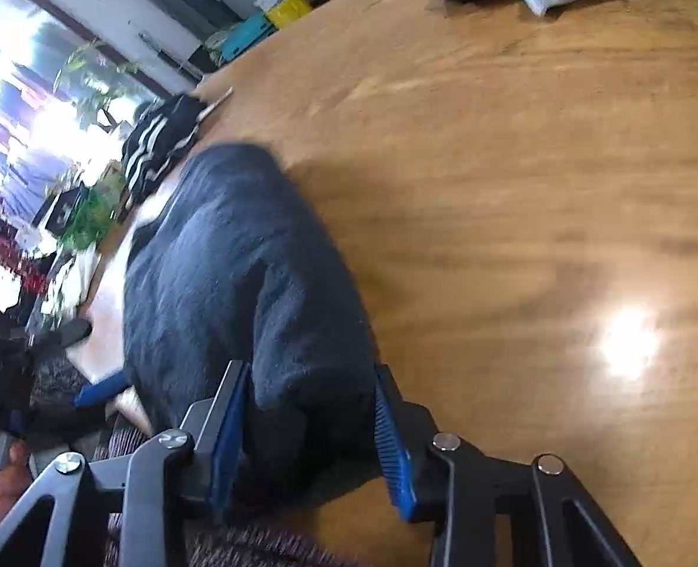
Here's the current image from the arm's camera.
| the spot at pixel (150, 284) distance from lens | 19 centimeters |
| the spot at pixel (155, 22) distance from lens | 200 centimeters |
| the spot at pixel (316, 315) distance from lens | 12 centimeters |
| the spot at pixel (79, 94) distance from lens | 179 centimeters |
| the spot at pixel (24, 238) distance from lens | 205 centimeters |
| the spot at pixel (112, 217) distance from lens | 61 centimeters |
